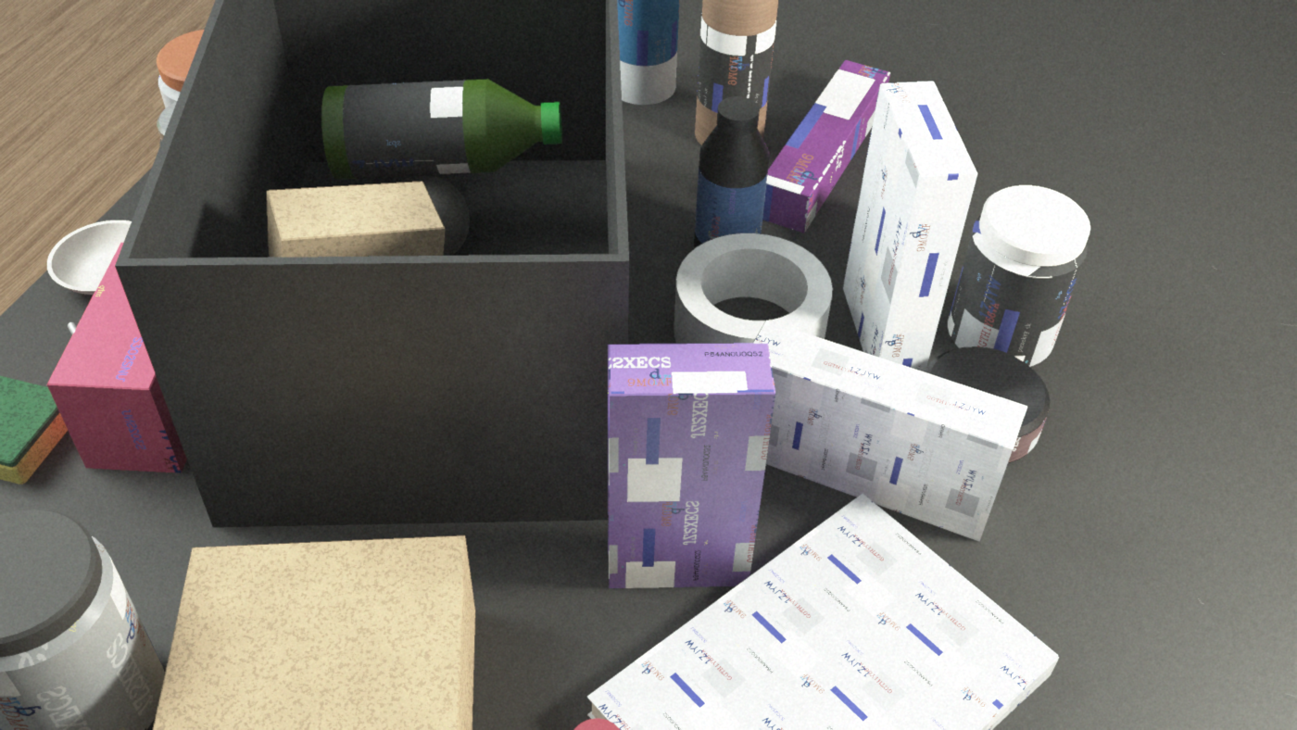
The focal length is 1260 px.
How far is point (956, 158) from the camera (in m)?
0.775
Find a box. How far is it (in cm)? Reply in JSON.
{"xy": [907, 223], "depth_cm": 79.3}
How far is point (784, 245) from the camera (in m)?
0.923
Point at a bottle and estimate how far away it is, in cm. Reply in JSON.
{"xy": [430, 128], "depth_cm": 89.9}
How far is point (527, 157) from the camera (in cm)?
105.8
